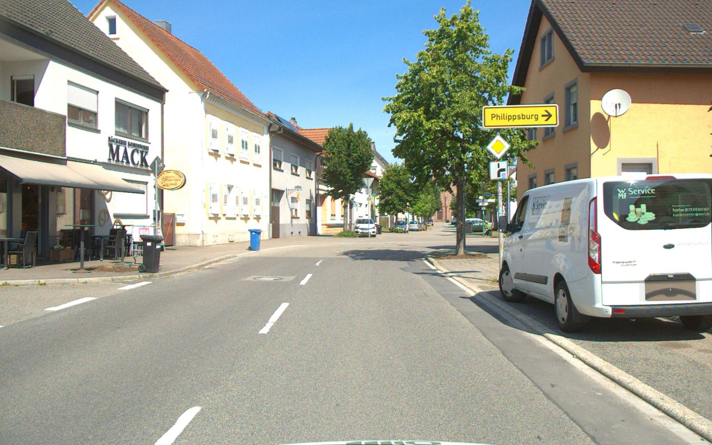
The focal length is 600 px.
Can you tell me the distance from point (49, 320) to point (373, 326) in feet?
15.8

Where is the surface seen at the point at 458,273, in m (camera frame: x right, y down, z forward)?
(2.67, 1.43, 16.47)

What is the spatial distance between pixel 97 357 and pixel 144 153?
1832 cm

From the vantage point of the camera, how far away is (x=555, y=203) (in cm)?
860

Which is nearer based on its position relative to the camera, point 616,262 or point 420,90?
point 616,262

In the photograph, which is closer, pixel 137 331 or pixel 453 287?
pixel 137 331

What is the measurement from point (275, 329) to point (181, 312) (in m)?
2.25

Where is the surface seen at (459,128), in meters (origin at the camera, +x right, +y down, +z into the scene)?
(3.13, -2.76, 19.24)

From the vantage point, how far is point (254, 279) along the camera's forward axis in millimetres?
15334

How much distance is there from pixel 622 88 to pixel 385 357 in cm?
1647

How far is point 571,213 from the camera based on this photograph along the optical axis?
7.98 meters

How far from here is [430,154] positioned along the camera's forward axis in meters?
20.2

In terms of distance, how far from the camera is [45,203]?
18095mm

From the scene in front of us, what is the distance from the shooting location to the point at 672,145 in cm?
1976

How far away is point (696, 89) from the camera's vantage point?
19.8 meters

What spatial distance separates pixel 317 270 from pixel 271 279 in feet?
8.19

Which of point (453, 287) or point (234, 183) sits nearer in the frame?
point (453, 287)

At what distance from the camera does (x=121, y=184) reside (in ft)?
64.6

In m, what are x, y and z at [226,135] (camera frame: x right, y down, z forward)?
(-7.24, -4.23, 32.08)

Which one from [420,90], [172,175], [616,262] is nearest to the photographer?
[616,262]

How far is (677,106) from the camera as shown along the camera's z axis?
779 inches

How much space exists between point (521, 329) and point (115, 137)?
58.1ft

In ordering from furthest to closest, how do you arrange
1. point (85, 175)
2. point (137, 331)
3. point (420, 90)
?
point (420, 90), point (85, 175), point (137, 331)
